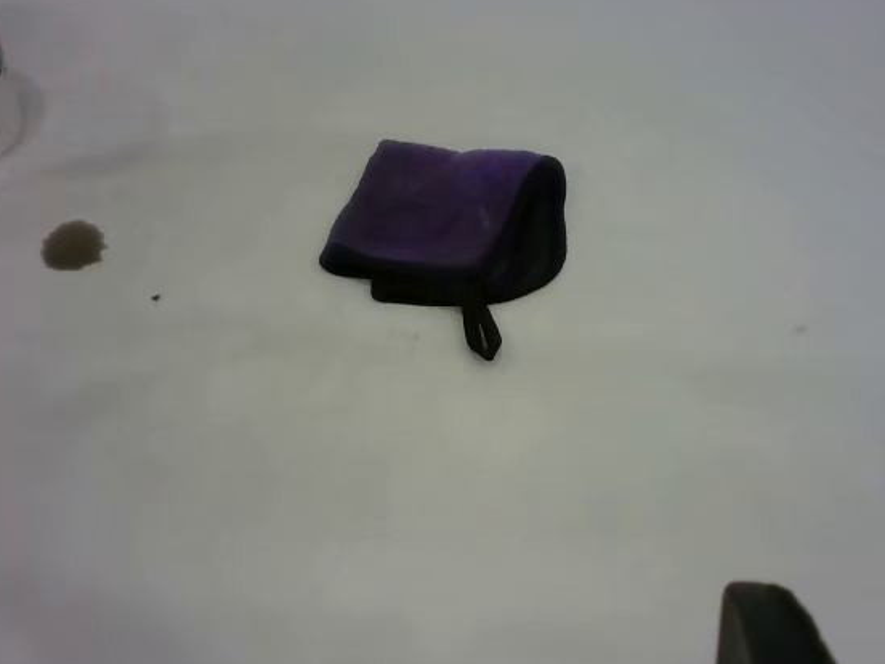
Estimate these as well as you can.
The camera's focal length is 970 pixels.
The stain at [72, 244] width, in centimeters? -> 3.7 cm
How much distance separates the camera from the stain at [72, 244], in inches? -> 23.0 in
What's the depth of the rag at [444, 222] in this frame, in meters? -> 0.581 m
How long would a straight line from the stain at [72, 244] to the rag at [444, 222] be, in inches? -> 8.7 in
